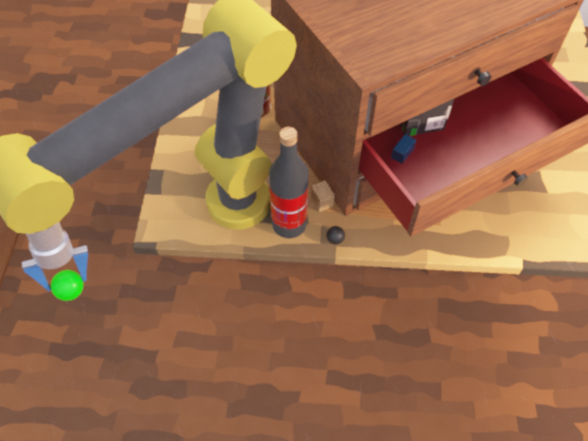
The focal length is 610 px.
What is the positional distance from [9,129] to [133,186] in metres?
0.597

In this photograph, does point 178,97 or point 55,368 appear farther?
point 55,368

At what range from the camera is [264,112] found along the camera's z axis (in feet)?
4.854

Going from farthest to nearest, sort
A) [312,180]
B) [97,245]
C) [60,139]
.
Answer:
[97,245] > [312,180] > [60,139]

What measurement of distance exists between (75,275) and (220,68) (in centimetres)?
48.0

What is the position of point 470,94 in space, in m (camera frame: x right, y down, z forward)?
(0.386, -0.275, 1.340)

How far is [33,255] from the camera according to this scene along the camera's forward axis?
1.045 meters

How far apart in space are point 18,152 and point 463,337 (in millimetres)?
1514

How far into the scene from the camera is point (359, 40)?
1074 mm

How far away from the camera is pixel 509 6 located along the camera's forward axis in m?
1.123

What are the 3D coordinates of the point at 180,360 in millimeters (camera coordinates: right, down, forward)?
(-362, 445, 1949)

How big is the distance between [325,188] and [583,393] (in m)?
1.174

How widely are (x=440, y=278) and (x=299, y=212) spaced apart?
1017 millimetres

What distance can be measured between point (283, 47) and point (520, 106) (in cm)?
60.4

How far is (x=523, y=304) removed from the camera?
2.052m

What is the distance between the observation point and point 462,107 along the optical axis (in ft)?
4.328

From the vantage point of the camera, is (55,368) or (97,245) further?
(97,245)

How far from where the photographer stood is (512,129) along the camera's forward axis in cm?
128.7

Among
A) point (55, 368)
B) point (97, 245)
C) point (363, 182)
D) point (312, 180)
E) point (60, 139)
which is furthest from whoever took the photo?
point (97, 245)

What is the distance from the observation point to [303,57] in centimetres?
117.0

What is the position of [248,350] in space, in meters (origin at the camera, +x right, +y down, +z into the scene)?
(-0.146, 0.416, 1.967)

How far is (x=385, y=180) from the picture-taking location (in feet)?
3.760

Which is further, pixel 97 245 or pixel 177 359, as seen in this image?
pixel 97 245
